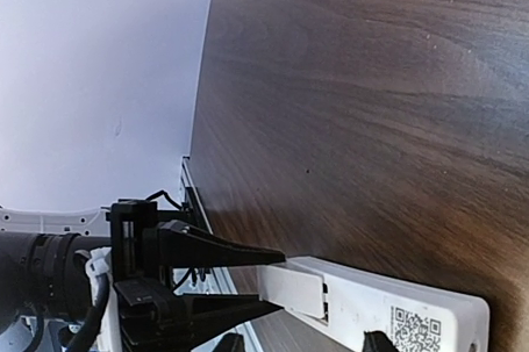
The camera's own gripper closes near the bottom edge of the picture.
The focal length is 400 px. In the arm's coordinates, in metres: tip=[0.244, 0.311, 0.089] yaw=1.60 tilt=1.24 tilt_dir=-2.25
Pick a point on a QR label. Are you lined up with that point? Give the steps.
QR label: pixel (416, 335)
Spot straight below the gripper: (467, 317)
Offset right in the image ≈ -0.021 m
Offset up in the image ≈ -0.008 m
Image right, in the arm's axes = (cos(yaw), sin(yaw)) = (cos(1.60), sin(1.60)) = (-0.029, 1.000)
Image up, in the arm's axes = (-sin(yaw), cos(yaw)) = (-1.000, -0.029)
Move = offset right × image right + offset up × image up = -0.021 × (-0.029, 1.000) + (-0.008) × (-1.000, -0.029) = (0.009, -0.021) m
Target = tip + move = (0.244, 0.311) + (0.009, -0.021) = (0.253, 0.290) m
Length of the move = √(0.009² + (-0.021)²) = 0.023 m
Lined up (within 0.02 m)? 0.023 ≥ 0.02, so no
